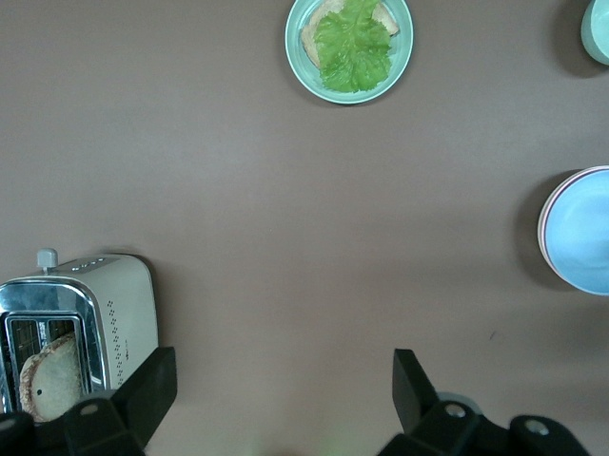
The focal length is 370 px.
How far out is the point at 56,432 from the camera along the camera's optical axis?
0.103m

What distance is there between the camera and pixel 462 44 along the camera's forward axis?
59.0 centimetres

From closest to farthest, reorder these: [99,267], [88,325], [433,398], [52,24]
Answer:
1. [433,398]
2. [88,325]
3. [99,267]
4. [52,24]

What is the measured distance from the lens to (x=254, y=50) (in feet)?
1.979

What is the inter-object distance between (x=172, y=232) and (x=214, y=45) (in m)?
0.324

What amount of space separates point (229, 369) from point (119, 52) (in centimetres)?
58.7

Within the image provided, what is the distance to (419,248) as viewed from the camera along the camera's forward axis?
640 mm

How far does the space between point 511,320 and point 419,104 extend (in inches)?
16.30

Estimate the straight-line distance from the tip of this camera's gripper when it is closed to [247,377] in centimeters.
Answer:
57.4

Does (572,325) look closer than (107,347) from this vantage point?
No

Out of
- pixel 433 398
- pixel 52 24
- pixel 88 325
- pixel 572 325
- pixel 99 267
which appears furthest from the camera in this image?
pixel 572 325

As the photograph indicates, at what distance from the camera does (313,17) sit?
0.574 meters

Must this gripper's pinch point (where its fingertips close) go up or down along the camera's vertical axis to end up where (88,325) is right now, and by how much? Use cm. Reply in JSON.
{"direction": "down", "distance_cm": 6.6}

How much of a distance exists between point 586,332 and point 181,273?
0.732 metres

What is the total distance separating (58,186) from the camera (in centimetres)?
64.8

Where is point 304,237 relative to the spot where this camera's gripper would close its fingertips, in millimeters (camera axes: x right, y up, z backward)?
(6, 54, -480)

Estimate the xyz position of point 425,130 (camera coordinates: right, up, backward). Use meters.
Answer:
(0.197, 0.169, -0.612)

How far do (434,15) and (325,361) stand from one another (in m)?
0.617

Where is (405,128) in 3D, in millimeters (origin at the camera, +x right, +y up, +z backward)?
(164, 172, -612)

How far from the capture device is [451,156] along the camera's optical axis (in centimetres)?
61.6

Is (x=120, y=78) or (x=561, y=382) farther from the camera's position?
(x=561, y=382)

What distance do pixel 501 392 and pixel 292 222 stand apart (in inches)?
19.55

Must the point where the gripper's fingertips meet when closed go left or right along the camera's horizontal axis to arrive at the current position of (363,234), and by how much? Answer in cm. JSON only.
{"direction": "right", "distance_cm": 10.6}

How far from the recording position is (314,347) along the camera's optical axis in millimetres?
674

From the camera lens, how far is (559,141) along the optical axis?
606mm

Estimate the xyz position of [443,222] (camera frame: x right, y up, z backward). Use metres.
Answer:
(0.234, 0.016, -0.633)

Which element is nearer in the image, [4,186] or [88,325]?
[88,325]
